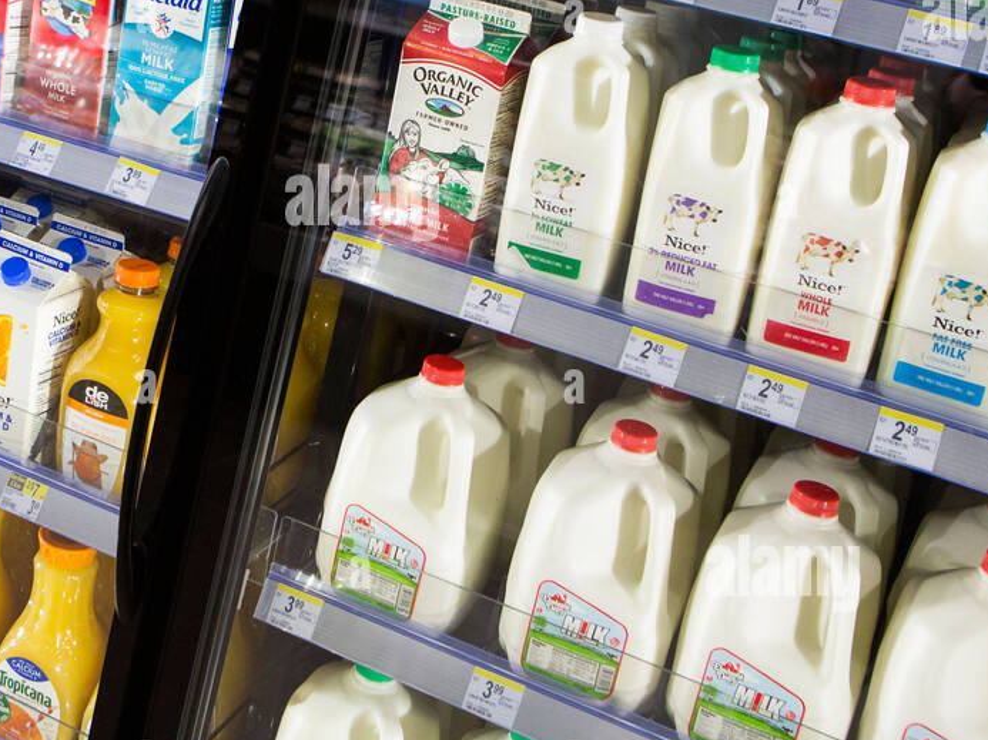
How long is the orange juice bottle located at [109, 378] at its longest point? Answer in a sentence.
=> Measured along its longest side, the orange juice bottle located at [109, 378] is about 23 centimetres.
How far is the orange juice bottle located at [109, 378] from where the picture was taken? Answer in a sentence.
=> Seen from the camera, the orange juice bottle located at [109, 378] lies at a depth of 166 centimetres.
